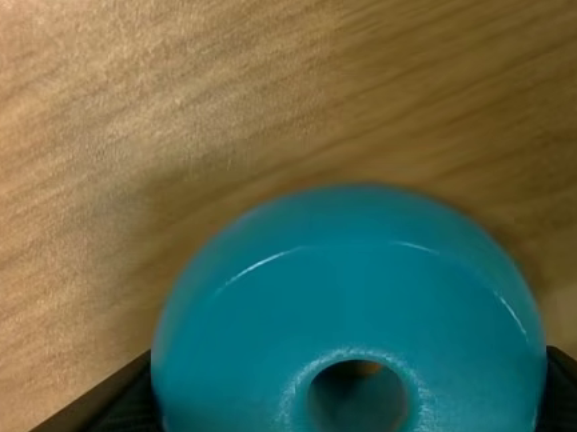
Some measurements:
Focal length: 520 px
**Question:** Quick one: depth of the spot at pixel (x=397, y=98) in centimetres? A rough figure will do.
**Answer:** 8 cm

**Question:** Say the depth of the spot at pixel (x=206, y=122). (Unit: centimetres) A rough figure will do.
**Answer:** 8 cm

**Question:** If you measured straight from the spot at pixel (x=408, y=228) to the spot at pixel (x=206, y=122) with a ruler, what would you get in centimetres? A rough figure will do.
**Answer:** 4 cm

